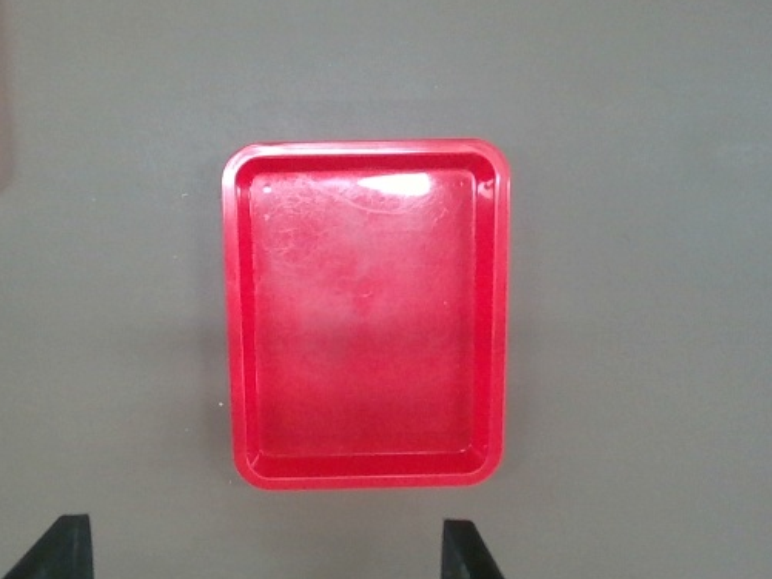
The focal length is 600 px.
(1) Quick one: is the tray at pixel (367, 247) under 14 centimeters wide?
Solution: No
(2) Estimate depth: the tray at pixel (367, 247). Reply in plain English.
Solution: Roughly 58.1 centimeters.
